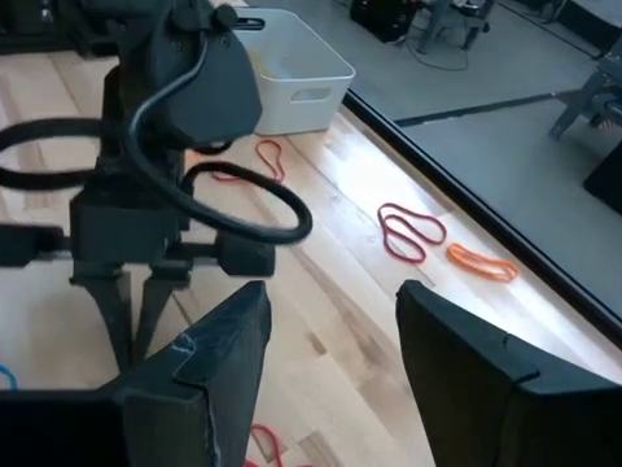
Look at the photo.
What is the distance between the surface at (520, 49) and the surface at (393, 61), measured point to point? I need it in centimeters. ~168.8 centimeters
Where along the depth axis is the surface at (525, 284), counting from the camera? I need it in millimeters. ~460 millimeters
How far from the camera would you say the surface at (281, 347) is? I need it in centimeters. ~33.7 centimeters
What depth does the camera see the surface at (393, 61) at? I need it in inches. ~117.9 inches
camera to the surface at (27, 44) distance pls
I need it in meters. ~0.520 meters
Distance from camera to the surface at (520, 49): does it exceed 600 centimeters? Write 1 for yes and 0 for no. 0
